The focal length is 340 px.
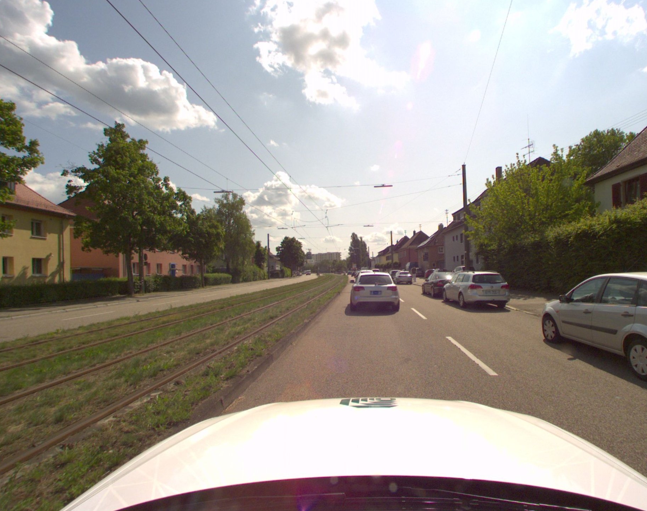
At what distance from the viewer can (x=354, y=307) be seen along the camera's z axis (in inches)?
486

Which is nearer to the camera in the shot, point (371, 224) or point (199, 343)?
point (199, 343)

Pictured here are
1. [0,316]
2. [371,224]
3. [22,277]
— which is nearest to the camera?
[0,316]

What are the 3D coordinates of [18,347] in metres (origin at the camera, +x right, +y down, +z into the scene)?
(-5.95, 1.82, 7.50)

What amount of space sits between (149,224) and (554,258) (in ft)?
91.2

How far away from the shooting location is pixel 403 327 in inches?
343

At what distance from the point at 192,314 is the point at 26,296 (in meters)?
16.6

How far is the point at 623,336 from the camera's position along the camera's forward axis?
4.51 m

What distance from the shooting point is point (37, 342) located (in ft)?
26.9

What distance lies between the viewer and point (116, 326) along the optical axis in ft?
32.9

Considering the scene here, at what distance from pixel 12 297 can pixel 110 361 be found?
2135 centimetres

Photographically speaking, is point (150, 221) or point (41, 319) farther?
point (150, 221)

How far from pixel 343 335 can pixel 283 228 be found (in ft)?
165

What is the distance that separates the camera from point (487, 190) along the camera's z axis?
83.6ft

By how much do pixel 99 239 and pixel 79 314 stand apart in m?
13.6

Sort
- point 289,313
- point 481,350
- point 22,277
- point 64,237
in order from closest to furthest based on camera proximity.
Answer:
point 481,350, point 289,313, point 22,277, point 64,237

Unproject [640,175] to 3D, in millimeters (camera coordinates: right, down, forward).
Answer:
(17179, -4303, 16755)

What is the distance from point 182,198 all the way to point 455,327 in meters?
28.7

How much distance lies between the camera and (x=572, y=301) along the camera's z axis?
5830mm

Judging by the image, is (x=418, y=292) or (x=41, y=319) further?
(x=418, y=292)

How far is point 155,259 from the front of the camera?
43.1 meters

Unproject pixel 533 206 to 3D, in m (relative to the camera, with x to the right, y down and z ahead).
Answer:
(12.62, -2.90, 19.31)

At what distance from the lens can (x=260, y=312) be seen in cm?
1223
